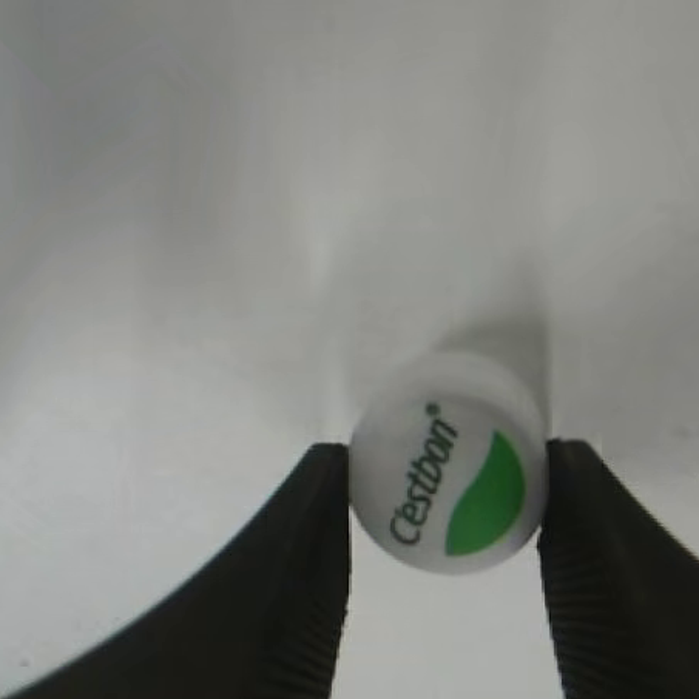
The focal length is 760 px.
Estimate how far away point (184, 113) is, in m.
0.110
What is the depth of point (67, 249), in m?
0.118
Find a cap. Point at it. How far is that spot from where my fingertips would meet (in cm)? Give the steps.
Where the fingertips would meet: at (450, 501), depth: about 12.1 cm
Cap: at (448, 480), depth: about 11.3 cm
Forward = object depth - fingertip depth = 11.3 - 12.1 = -0.8 cm
Right of the fingertips: about 0.0 cm
Down from the fingertips: about -0.5 cm
Total distance = sqrt(forward^2 + right^2 + down^2) = sqrt((-0.8)^2 + 0.0^2 + (-0.5)^2) = 0.9 cm
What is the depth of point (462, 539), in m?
0.114
